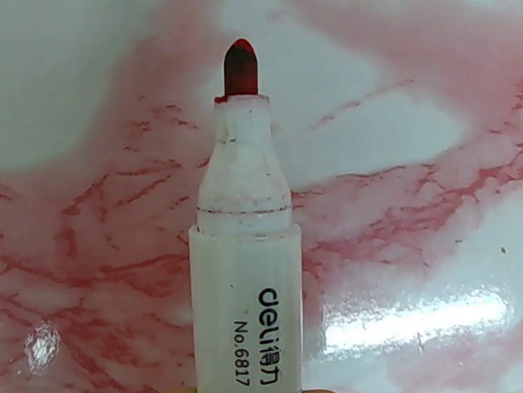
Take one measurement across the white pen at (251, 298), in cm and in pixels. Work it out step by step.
Physical size ≈ 1.5 cm
Opposite edges: (192, 300), (301, 298)
Size in pixels = √((301 - 192)² + (300 - 298)²) = 109 px
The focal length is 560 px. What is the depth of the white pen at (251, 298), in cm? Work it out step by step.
Depth = focal length × physical size / size in pixels = 560 × 1.5 / 109 = 7.7 cm
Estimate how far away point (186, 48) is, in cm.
10.1
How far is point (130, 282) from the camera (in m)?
0.105
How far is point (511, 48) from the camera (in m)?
0.109
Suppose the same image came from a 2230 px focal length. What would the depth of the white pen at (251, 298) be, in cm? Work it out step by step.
Depth = focal length × physical size / size in pixels = 2230 × 1.5 / 109 = 30.7 cm
